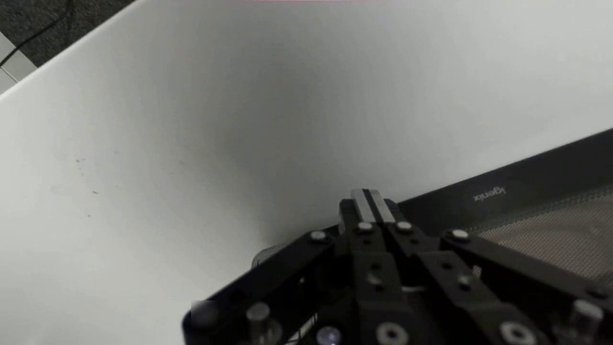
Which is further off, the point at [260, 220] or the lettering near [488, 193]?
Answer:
the point at [260, 220]
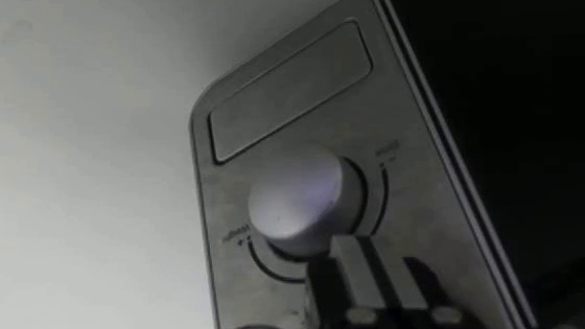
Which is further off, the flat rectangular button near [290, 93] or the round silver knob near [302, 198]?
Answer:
the flat rectangular button
